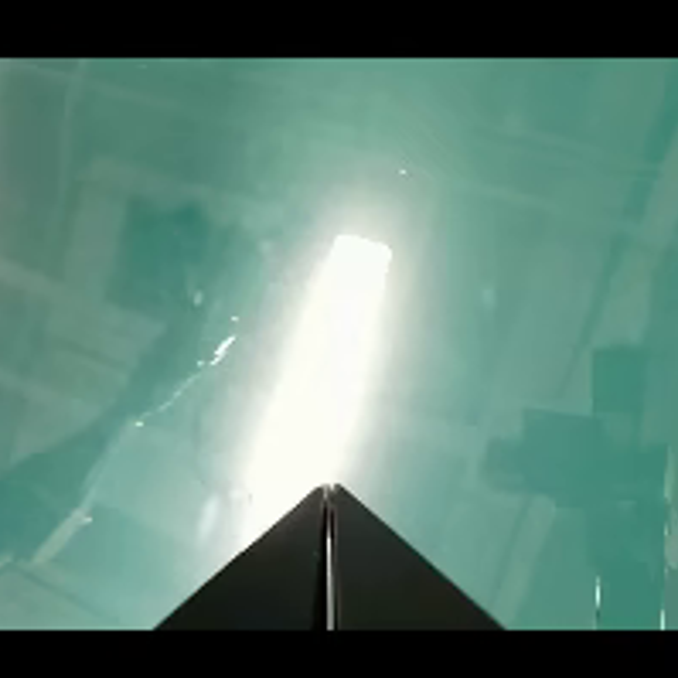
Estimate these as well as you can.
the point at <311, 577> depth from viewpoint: 13cm.
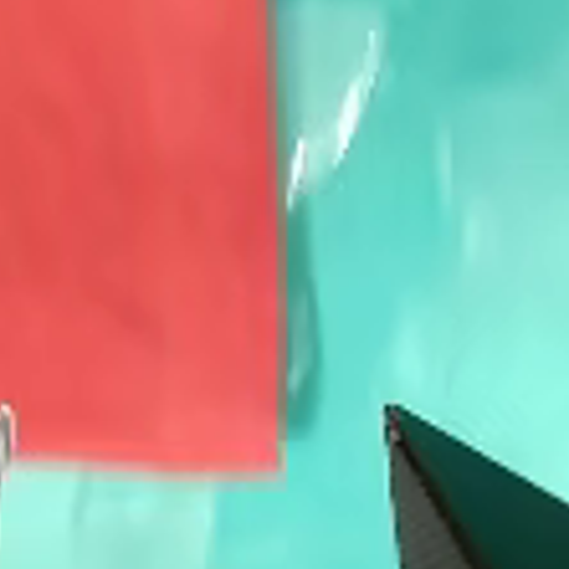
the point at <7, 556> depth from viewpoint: 28cm.
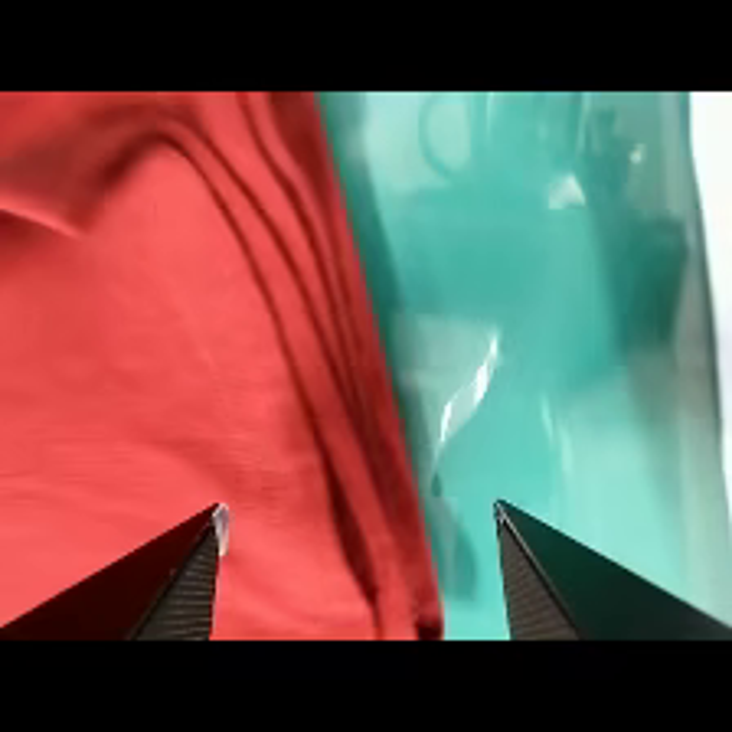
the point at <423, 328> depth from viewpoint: 18cm.
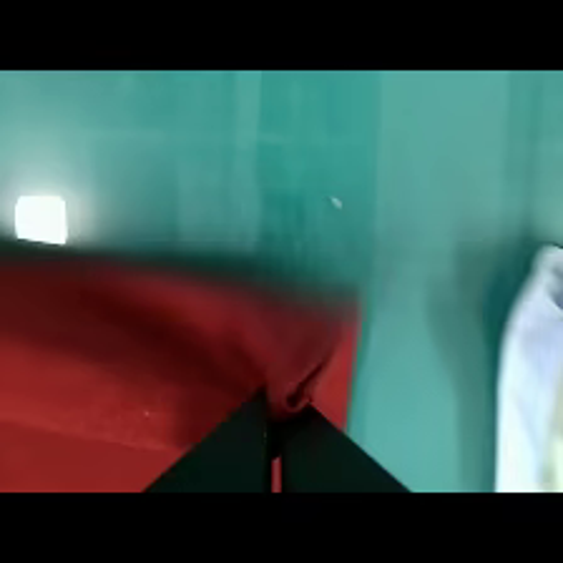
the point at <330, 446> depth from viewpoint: 12cm.
